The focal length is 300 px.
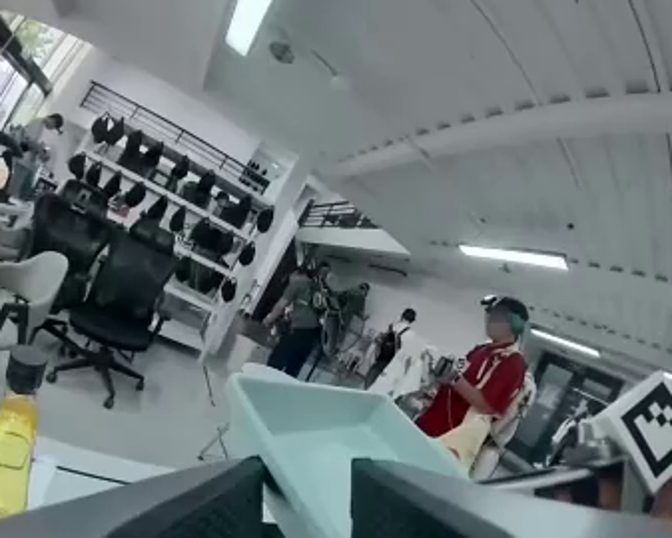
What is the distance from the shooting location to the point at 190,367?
259.7 cm

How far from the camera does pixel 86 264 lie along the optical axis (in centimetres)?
149.8

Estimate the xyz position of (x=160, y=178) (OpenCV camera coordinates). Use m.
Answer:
(-1.695, -0.948, 2.669)

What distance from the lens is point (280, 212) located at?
3.576m

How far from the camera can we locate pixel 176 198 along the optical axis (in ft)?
8.602

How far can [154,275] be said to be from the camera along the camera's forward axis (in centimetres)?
197.8

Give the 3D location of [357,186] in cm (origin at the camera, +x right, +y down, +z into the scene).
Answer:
(30.9, -115.1, 418.7)

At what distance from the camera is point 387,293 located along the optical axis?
582.3 cm

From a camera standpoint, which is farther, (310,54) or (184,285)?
(184,285)

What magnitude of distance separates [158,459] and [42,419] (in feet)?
2.118

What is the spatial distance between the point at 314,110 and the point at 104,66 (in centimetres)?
719.7

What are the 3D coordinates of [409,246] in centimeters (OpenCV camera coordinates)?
(118.2, -38.0, 484.3)

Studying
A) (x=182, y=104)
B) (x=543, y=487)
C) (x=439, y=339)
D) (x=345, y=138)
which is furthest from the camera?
(x=182, y=104)

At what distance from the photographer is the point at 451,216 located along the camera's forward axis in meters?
3.781

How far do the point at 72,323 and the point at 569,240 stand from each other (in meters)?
4.193

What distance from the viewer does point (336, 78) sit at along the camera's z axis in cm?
204.8

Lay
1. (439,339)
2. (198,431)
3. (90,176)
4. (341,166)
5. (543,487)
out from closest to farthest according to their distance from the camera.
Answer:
(543,487)
(198,431)
(90,176)
(341,166)
(439,339)

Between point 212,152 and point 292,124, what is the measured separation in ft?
18.994

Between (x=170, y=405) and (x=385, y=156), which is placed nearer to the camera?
(x=170, y=405)

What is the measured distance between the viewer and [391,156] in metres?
2.993

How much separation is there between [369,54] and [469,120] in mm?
885

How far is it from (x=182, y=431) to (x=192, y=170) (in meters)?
2.405

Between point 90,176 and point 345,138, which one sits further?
point 345,138
